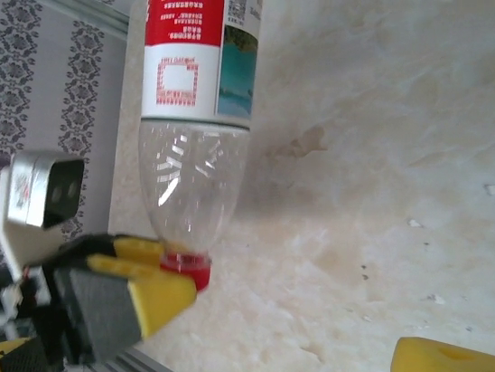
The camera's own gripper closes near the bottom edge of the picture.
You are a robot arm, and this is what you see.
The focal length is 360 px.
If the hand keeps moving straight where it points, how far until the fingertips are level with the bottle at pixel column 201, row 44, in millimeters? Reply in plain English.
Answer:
The bottle at pixel column 201, row 44 is 121 mm ahead.
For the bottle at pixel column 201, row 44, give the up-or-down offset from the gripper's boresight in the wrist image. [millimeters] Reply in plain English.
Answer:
Target offset 75 mm up.
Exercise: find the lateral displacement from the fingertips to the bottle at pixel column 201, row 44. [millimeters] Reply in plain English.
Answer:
It comes to 7 mm left.
